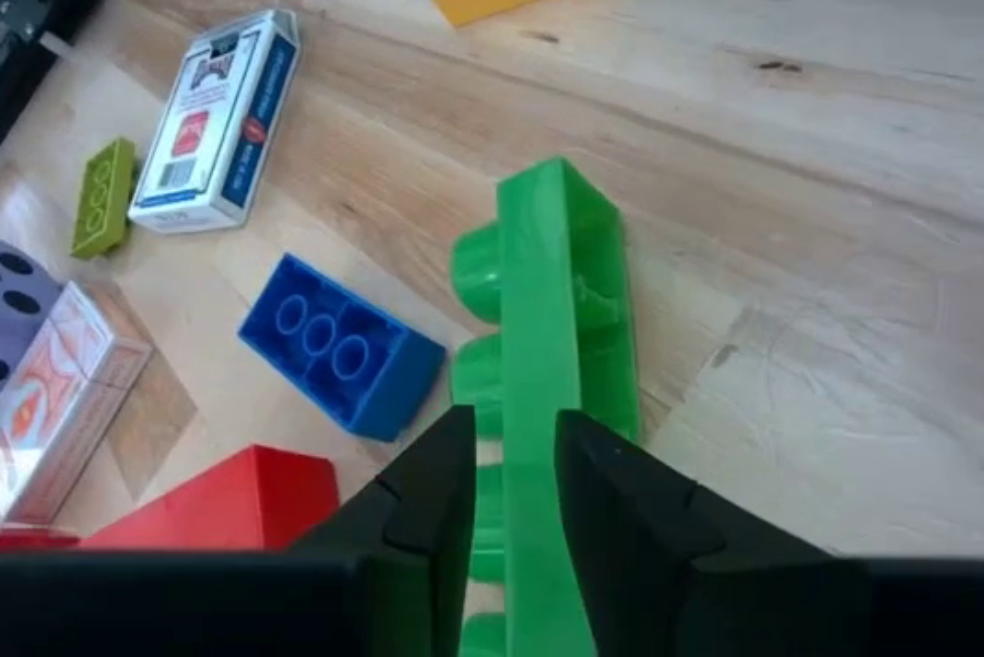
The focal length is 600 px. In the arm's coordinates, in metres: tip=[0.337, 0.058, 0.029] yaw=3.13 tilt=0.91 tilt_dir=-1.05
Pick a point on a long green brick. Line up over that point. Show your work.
Long green brick: at (543, 365)
Where the gripper would land: (549, 442)
Gap right in the picture: about 0.000 m
Gap up in the picture: about 0.017 m
Picture right, in the arm's axes = (cos(yaw), sin(yaw)) = (cos(3.13), sin(3.13)) = (-1.000, 0.012)
Picture up, in the arm's axes = (-sin(yaw), cos(yaw)) = (-0.012, -1.000)
Move = gap right * picture right + gap up * picture up = 0.000 * (-1.000, 0.012) + 0.017 * (-0.012, -1.000) = (0.000, -0.017) m
Goal = tip + move = (0.337, 0.058) + (0.000, -0.017) = (0.337, 0.041) m
Length of the move = sqrt(0.000^2 + (-0.017)^2) = 0.017 m
Lined up before moving (within 0.02 m)? 0.017 < 0.02, so yes
